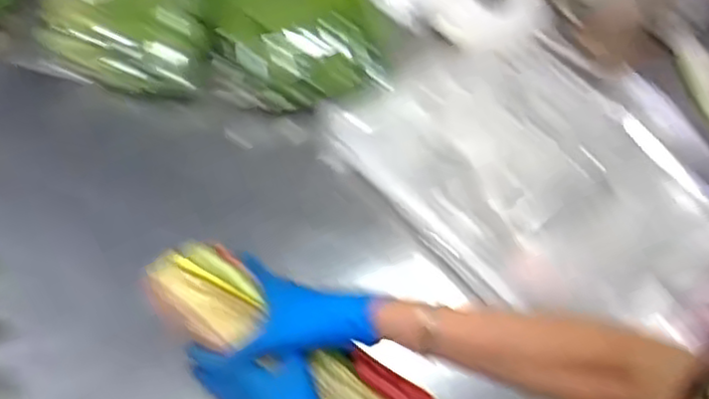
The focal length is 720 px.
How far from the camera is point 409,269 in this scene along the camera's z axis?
0.776 metres

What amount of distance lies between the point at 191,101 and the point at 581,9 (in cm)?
52.6

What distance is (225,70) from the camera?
842 millimetres

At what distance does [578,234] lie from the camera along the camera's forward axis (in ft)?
2.516

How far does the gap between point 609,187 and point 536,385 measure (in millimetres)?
357

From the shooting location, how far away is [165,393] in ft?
2.315

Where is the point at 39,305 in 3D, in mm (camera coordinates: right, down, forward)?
(-321, 109, 740)

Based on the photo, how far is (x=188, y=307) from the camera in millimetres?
634

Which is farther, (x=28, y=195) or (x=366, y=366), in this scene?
(x=28, y=195)

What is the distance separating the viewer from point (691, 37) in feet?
2.964

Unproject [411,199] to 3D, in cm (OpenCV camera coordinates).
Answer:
(6.2, 0.0, 78.8)

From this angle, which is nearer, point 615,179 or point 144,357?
point 144,357

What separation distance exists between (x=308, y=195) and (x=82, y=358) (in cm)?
28.9

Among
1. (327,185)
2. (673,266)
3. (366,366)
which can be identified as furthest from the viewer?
(327,185)

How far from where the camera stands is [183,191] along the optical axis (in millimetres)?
827

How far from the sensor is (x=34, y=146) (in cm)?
93.7

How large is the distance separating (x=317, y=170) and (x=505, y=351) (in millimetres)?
370

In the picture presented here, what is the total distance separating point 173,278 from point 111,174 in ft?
0.973

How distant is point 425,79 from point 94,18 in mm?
403

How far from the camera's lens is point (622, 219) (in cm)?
77.0

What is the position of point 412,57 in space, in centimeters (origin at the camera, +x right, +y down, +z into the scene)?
(7.3, -17.9, 91.9)

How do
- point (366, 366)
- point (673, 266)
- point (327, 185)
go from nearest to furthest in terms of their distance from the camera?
point (366, 366) → point (673, 266) → point (327, 185)
